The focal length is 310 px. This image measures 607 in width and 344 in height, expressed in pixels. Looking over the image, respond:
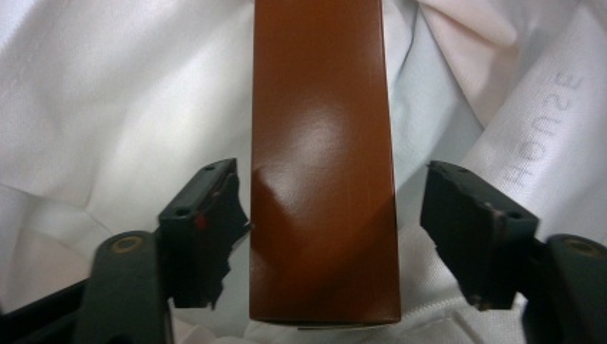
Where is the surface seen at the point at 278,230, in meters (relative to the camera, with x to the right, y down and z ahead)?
(-0.009, 0.020, 0.107)

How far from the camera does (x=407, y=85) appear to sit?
0.592 feet

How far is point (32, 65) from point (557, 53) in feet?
0.730

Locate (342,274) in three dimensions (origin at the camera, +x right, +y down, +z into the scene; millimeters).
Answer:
(13, 33, 100)

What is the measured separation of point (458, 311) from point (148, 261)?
101 mm

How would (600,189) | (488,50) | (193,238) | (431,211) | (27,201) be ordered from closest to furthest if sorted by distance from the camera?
(193,238) < (431,211) < (600,189) < (27,201) < (488,50)

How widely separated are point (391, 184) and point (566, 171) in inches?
3.16

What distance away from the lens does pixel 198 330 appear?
162 millimetres

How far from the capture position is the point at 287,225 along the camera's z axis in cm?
10.6

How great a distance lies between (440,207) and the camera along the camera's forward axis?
0.303 ft

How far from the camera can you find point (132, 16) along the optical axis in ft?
0.494

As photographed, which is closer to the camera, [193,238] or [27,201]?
[193,238]

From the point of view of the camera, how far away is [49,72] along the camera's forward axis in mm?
133

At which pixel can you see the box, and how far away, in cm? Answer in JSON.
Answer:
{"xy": [322, 179], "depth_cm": 10.7}

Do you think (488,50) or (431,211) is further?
(488,50)

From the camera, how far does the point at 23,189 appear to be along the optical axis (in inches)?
5.49

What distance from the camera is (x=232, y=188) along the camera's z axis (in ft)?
0.298

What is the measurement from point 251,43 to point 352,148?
0.117 m
